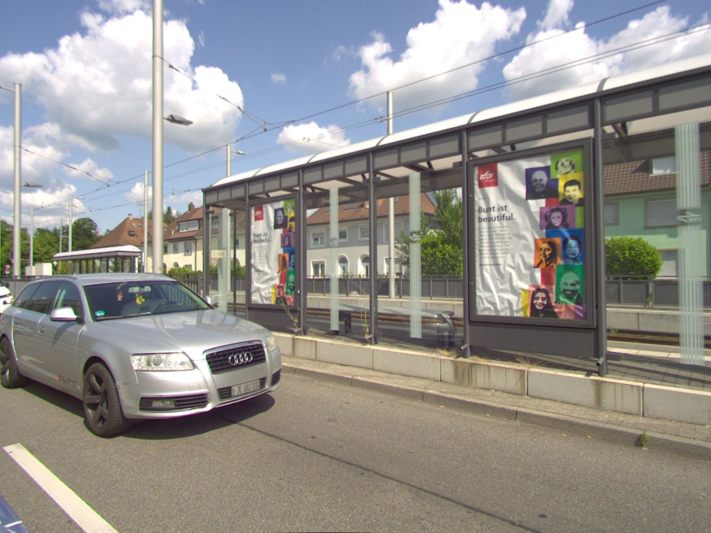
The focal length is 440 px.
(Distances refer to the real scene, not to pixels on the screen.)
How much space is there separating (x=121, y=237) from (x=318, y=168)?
2806 inches

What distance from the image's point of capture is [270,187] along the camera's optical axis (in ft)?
24.6

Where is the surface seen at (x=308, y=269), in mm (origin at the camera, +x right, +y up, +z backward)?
(-759, -50, -7002)

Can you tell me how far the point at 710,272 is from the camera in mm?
4009

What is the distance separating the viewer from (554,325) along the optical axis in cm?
473

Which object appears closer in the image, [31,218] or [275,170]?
[275,170]

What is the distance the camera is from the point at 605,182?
4487mm

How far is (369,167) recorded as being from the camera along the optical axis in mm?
6174

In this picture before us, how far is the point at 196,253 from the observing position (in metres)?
53.5

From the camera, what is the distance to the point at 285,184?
286 inches

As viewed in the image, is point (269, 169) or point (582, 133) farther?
point (269, 169)

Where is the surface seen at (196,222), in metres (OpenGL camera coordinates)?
(-20.12, 5.41, -54.81)

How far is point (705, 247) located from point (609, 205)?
0.82 meters

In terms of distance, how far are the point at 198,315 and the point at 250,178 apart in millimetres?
3485

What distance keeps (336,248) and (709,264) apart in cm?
422

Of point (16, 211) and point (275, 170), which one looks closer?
point (275, 170)

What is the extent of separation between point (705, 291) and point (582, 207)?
1217 millimetres

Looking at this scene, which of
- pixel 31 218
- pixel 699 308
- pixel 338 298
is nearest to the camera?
pixel 699 308

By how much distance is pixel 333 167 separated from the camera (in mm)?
6625

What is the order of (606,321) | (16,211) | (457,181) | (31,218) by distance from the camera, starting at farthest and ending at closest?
(31,218) > (16,211) > (457,181) > (606,321)

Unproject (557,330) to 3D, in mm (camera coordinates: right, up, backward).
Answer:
(2059, -632, -4675)

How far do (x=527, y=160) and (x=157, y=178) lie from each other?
27.8ft

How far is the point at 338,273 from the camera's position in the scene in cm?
654
